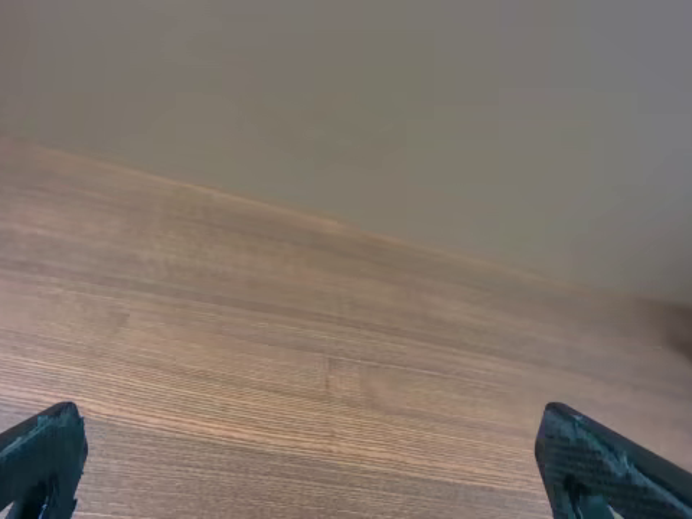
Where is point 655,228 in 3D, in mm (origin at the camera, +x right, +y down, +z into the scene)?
(444, -45, 698)

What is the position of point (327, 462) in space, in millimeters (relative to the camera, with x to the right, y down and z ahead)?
(-12, 131, 302)

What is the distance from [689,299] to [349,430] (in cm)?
70.3

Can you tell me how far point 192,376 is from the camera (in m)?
0.324

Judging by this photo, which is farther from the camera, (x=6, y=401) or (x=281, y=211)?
(x=281, y=211)

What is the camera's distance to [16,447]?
0.071 meters

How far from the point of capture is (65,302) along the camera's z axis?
1.126 ft

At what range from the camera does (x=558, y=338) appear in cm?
55.7

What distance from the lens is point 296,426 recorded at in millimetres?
317

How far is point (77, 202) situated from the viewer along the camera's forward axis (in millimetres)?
469

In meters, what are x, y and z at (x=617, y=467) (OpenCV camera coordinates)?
(0.042, 0.032, 0.074)

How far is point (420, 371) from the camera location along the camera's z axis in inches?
16.37

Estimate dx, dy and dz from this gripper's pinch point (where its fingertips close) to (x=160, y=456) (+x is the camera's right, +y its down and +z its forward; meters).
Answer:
(-0.101, 0.081, 0.170)

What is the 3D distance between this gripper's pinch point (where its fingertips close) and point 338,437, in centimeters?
24.3

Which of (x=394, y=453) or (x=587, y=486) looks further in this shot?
(x=394, y=453)

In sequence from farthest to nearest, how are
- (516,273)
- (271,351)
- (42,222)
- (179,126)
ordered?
1. (516,273)
2. (179,126)
3. (42,222)
4. (271,351)

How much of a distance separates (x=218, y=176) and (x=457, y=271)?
33.6 cm

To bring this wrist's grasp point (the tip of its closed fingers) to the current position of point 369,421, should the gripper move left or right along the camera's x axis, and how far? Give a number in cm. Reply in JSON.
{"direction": "right", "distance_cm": 2.4}

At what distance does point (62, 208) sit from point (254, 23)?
28.5 cm

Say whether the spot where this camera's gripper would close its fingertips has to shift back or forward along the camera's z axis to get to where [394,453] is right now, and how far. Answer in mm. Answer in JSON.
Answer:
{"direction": "forward", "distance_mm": 232}

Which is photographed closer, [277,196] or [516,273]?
[277,196]

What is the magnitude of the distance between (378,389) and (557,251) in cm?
44.7

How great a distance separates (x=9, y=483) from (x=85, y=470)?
210mm

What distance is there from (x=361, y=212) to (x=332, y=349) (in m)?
0.282

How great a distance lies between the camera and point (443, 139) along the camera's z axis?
0.601m

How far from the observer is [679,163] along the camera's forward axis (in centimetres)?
64.9

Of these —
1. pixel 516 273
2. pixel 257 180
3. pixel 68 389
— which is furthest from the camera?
pixel 516 273
